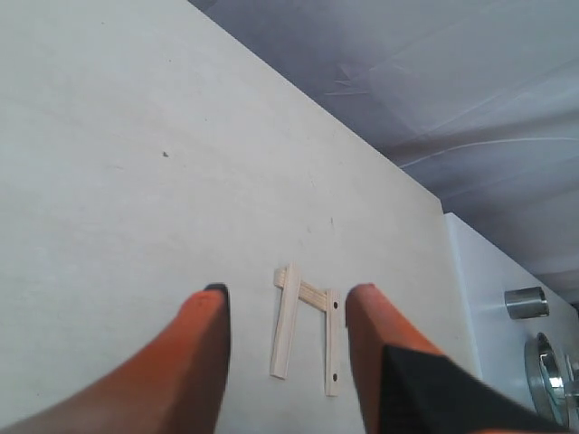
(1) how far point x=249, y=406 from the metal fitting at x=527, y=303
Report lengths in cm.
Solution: 96 centimeters.
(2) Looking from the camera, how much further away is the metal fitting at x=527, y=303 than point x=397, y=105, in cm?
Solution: 27 centimeters.
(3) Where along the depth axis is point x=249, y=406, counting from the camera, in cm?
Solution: 38 centimeters.
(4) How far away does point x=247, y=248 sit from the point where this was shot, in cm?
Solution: 44 centimeters.
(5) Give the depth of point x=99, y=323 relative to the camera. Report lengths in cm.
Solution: 30 centimeters.
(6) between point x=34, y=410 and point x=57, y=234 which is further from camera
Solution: Point x=57, y=234.
